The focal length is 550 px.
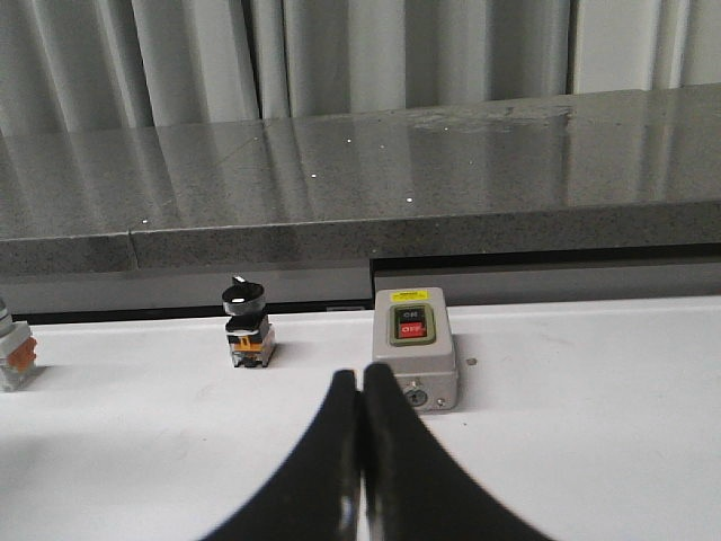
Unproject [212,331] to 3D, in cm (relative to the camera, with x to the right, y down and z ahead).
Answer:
(-13.8, 7.1, 53.2)

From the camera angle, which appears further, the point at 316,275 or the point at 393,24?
the point at 393,24

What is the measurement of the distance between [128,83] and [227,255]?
28.48 inches

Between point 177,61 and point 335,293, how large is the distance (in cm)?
74.5

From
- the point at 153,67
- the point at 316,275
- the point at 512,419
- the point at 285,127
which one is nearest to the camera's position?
the point at 512,419

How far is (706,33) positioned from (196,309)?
99.5 centimetres

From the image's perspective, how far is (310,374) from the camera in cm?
45.4

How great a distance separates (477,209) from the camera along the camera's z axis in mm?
501

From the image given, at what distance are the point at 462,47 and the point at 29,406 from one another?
91.7cm

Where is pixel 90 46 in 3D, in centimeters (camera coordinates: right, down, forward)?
(-51.4, -40.7, 108.2)

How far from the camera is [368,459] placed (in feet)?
0.292

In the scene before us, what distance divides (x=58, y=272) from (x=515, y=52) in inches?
33.90

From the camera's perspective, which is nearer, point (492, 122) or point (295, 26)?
point (492, 122)

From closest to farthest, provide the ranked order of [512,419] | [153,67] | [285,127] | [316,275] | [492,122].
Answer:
[512,419]
[316,275]
[492,122]
[285,127]
[153,67]

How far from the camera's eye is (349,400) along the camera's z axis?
9.5 centimetres

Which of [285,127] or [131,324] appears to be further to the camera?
[285,127]

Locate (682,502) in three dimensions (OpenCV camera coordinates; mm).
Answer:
(181, 136, 312)

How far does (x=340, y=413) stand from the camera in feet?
0.299

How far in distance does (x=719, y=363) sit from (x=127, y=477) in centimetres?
43.3

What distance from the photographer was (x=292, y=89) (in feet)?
3.463

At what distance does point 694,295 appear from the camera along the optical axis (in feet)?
1.697

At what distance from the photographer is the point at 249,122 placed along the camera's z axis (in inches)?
41.88

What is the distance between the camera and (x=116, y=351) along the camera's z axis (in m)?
0.514
